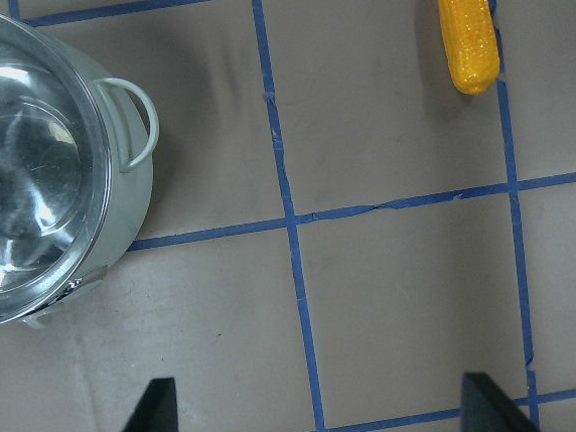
the depth at pixel x=251, y=93, in m? No need to be exact. Leave out the unit. -> 0.47
how far apart pixel x=496, y=349 and pixel x=209, y=129
I need it in m. No need to be exact. Leave out the unit. -> 0.39
If I drew a straight line from pixel x=362, y=7 to pixel x=409, y=135, how long would it be, in m? No need to be exact. Leave out the unit. -> 0.14
Camera-to-pixel x=209, y=129 range, in m? No need to be exact. Leave out the unit. -> 0.48
